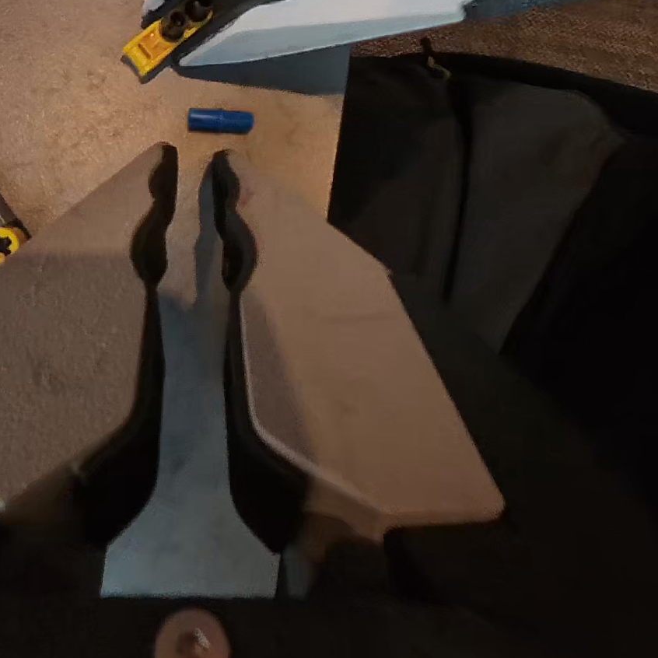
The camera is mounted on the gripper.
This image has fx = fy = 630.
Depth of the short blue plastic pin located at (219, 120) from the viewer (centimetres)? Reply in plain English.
I'd estimate 14 centimeters.
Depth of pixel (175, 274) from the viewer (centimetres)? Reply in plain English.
I'd estimate 15 centimeters.
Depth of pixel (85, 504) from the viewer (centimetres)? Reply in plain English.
I'd estimate 7 centimeters.
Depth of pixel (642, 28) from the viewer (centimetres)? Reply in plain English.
I'd estimate 100 centimeters.
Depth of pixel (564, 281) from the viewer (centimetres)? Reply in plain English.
I'd estimate 29 centimeters.
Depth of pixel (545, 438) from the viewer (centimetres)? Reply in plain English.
I'd estimate 8 centimeters.
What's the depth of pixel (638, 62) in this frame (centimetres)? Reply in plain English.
Roughly 101 centimeters.
